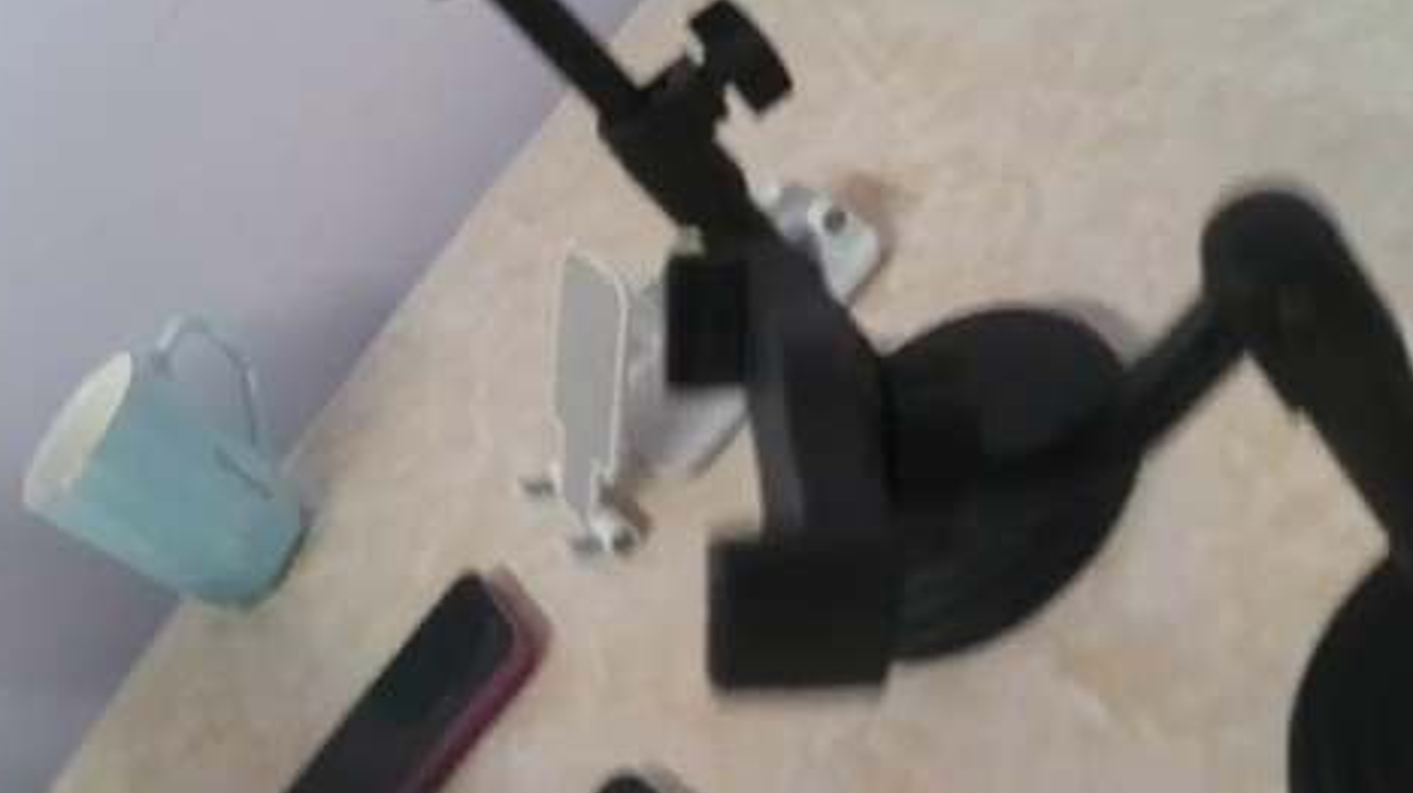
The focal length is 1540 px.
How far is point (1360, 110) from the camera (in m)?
0.41
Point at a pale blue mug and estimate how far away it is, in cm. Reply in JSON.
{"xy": [173, 497], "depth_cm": 64.2}
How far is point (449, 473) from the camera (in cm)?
63.9
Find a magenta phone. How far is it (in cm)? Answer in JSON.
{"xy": [470, 652], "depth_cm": 53.2}
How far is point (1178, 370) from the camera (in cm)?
20.3
